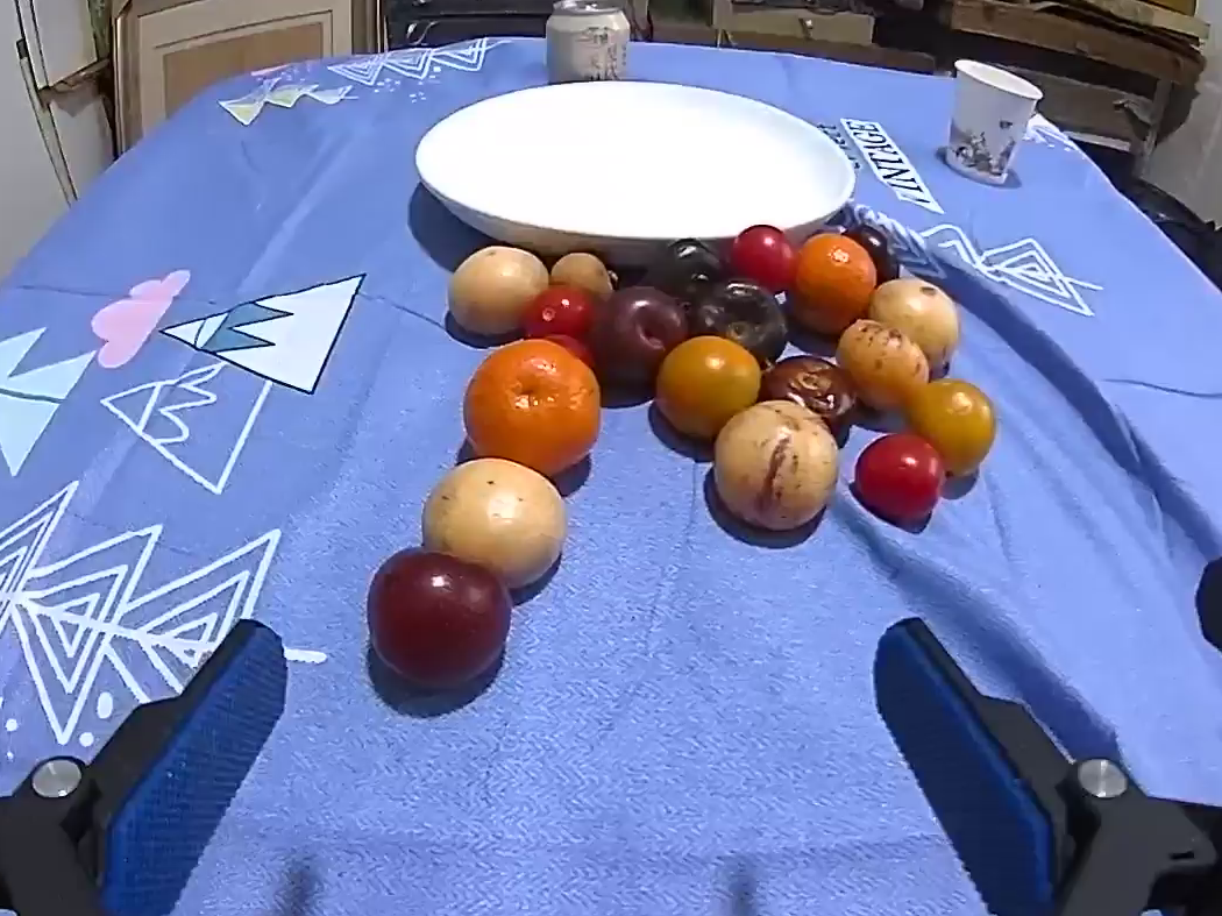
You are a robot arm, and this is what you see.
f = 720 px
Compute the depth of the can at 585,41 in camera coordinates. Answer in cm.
Estimated at 47.9cm.
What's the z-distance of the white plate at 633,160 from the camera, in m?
0.443m, roughly.
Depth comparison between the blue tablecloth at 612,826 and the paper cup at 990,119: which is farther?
Looks like the paper cup.
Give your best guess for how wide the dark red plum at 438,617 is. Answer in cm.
Something like 3.9cm.
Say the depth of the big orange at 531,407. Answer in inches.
The big orange at 531,407 sits about 9.2in away.
